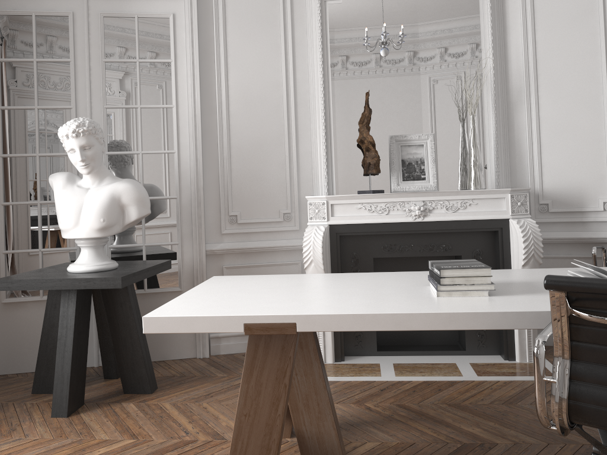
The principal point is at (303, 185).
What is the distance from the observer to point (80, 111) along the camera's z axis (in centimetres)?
372

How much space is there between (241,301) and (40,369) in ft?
6.34

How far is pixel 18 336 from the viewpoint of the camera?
361 cm

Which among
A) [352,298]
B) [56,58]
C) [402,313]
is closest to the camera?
[402,313]

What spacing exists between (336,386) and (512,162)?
2.07 m

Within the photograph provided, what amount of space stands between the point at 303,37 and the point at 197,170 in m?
1.31

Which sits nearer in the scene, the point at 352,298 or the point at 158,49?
the point at 352,298

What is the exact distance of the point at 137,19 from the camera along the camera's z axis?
3793mm

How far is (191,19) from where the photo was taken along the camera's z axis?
12.6 feet

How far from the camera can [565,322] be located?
1344 mm

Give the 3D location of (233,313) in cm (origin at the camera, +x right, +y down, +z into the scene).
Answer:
(-24, 44, 182)

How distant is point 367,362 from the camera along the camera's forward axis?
3.53 metres

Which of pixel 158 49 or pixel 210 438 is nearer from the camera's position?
pixel 210 438

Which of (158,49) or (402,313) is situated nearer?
(402,313)

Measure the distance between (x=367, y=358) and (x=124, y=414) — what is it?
1623 millimetres

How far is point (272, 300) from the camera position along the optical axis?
202 cm

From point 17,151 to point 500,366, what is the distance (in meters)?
3.55

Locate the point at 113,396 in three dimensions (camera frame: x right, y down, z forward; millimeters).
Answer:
(-1126, 1256, 3107)

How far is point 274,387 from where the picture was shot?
6.06 feet

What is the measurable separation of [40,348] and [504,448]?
8.71ft

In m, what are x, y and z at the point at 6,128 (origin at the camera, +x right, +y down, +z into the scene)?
(-2.06, -0.39, 3.64)

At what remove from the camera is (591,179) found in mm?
3691

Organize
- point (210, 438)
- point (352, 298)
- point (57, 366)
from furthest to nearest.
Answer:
point (57, 366)
point (210, 438)
point (352, 298)
